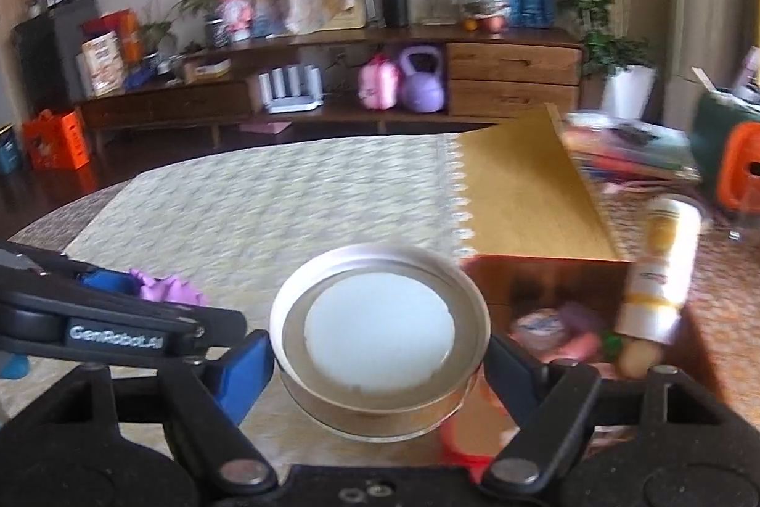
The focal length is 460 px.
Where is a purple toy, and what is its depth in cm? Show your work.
Pixel: (423, 90)
Opposite edges: (403, 80), (442, 78)
Size in the image = sqrt((442 - 403)**2 + (80 - 78)**2) = 39 px
True size ~ 15.1 cm
Depth = focal length * true size / size in the image = 460 * 15.1 / 39 = 178.1 cm
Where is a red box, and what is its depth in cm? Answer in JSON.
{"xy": [53, 138], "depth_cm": 202.2}
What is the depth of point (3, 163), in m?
2.161
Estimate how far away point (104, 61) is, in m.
1.999
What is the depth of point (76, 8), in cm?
190.5
